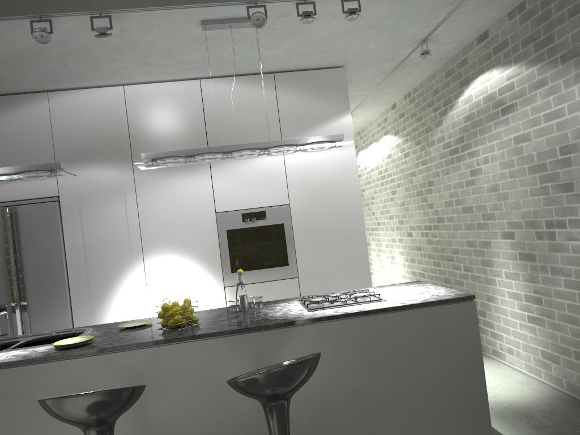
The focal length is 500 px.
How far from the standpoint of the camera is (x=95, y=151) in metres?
4.58

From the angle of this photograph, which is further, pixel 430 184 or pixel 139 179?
pixel 430 184

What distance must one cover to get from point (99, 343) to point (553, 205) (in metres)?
3.26

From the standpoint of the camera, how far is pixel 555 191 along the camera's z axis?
12.1 feet

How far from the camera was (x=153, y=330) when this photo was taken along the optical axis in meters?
3.07

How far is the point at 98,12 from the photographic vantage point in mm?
3171

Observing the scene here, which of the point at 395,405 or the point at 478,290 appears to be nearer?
the point at 395,405

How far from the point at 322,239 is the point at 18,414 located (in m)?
2.88

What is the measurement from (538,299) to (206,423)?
2.81 metres

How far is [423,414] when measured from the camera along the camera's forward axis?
291 cm

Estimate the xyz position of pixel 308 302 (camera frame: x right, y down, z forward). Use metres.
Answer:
(0.12, 0.57, 3.39)

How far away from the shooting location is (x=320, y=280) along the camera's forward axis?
4.79 metres

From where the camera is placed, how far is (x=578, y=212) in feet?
11.4

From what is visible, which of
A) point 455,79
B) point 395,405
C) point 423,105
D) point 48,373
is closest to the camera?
point 48,373

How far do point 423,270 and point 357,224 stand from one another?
2016mm

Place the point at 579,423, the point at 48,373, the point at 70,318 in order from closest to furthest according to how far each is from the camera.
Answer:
the point at 48,373 < the point at 579,423 < the point at 70,318

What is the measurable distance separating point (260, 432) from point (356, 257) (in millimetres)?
2333

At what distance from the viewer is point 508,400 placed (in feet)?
12.5

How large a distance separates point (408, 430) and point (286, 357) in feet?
2.73

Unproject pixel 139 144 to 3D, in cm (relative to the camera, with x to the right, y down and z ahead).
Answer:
(-139, -68, 463)

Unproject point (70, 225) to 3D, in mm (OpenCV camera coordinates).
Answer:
(-1981, 69, 4535)

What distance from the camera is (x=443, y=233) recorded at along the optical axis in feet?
18.7

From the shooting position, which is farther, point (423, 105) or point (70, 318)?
point (423, 105)
